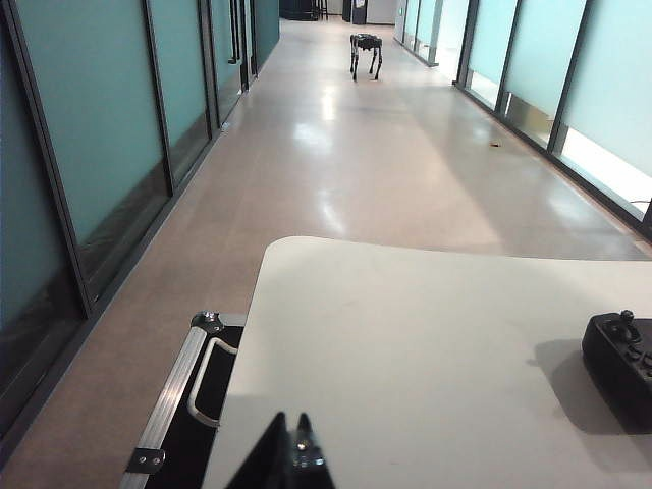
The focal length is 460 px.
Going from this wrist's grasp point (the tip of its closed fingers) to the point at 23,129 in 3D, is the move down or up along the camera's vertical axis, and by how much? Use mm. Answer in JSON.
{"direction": "up", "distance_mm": 322}

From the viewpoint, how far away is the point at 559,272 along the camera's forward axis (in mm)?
567

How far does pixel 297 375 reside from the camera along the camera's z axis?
394mm

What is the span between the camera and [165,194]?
228.1 cm

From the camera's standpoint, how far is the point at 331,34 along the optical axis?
7.309 meters

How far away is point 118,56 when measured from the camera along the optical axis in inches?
66.23

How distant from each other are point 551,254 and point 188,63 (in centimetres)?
212.7

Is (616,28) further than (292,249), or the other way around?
(616,28)

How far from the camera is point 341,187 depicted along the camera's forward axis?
262.5cm

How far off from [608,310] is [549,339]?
0.101m

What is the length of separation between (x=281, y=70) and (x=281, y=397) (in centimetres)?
554.2

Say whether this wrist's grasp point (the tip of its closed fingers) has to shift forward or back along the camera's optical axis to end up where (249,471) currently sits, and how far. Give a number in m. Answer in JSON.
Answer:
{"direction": "back", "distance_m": 0.017}

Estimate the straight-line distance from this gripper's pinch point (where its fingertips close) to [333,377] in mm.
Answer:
311

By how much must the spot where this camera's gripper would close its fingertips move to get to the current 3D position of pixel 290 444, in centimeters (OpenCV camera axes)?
(0.0, 0.3, 0.0)

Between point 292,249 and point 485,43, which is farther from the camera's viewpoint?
point 485,43

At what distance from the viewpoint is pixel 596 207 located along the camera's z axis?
254.8 centimetres

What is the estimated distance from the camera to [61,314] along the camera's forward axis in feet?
4.454

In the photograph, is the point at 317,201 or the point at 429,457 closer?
the point at 429,457

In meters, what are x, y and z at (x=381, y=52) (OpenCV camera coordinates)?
(0.661, -2.744, 6.584)

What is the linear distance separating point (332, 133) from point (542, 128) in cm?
154.5

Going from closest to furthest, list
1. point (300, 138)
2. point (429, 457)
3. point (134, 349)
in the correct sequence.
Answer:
point (429, 457) → point (134, 349) → point (300, 138)

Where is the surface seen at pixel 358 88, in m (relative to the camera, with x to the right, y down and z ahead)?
(0.250, -1.705, 5.007)

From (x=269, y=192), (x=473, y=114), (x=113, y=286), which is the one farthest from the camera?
(x=473, y=114)

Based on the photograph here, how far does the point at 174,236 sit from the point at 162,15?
1.023 metres

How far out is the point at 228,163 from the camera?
2903mm

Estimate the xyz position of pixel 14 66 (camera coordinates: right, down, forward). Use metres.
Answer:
(-0.754, -0.422, 1.088)

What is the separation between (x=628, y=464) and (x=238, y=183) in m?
2.463
